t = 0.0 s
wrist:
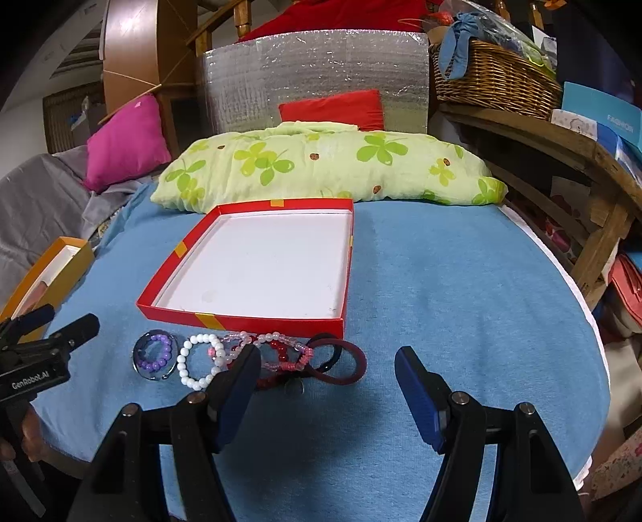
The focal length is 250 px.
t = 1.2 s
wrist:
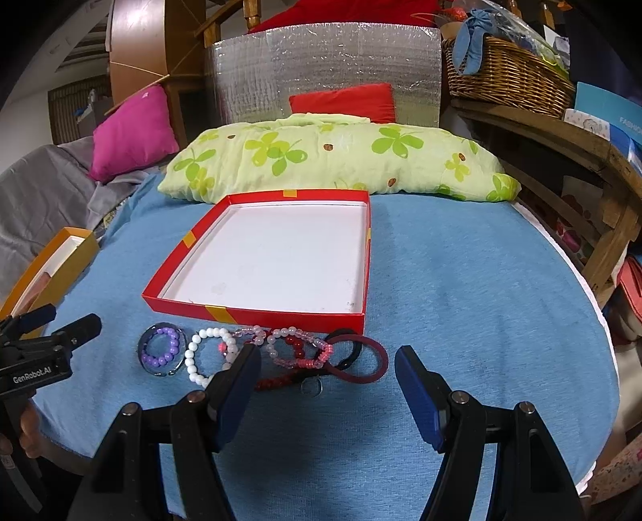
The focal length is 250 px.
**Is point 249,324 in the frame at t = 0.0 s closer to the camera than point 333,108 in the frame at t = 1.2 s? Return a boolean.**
True

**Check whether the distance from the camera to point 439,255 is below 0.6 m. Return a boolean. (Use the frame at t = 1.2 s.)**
True

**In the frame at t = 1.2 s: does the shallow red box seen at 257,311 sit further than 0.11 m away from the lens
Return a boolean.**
True

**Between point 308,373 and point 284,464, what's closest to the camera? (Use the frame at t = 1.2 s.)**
Point 284,464.

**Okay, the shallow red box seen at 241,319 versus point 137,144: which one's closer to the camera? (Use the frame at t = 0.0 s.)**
The shallow red box seen at 241,319.

